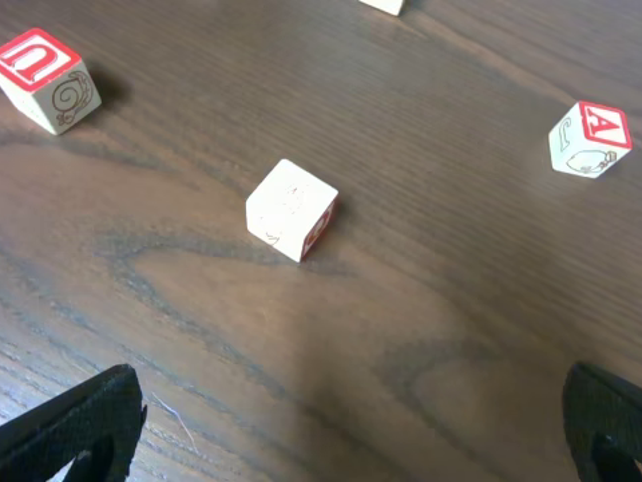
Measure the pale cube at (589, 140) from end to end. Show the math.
True size ~ 4.1 cm
Edge pixels: (583, 176), (597, 105)
Size in the image = sqrt((597 - 583)**2 + (176 - 105)**2) = 72 px
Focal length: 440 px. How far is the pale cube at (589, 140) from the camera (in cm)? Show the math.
Depth = focal length * true size / size in the image = 440 * 4.1 / 72 = 25.1 cm
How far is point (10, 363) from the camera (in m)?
0.169
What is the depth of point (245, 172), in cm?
22.4
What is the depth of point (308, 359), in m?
0.190
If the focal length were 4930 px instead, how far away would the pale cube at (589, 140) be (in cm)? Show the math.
Depth = focal length * true size / size in the image = 4930 * 4.1 / 72 = 280.7 cm
